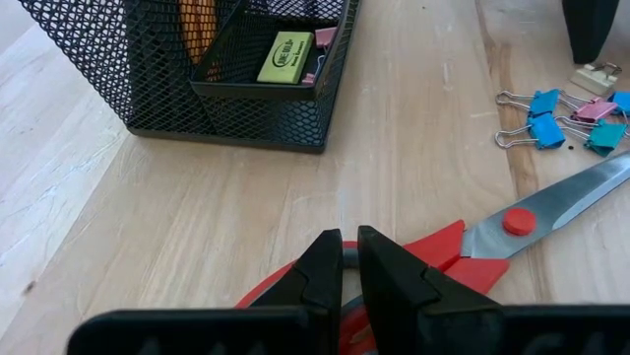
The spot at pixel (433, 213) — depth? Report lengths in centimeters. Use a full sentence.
The z-distance from the camera to the spot at pixel (433, 213) is 12.7 cm.
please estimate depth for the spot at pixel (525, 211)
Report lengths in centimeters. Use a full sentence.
In this image, the depth of the spot at pixel (525, 211) is roughly 11.2 cm.
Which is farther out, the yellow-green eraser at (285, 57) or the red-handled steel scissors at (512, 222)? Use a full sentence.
Of the two, the yellow-green eraser at (285, 57) and the red-handled steel scissors at (512, 222), the farther is the yellow-green eraser.
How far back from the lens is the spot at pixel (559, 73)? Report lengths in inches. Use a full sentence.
The estimated depth of the spot at pixel (559, 73) from the camera is 6.5 in.
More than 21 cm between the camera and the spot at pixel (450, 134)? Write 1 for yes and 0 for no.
0
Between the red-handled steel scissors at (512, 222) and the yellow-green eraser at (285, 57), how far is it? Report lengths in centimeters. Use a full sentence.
From the yellow-green eraser at (285, 57) to the red-handled steel scissors at (512, 222) it is 14.4 cm.
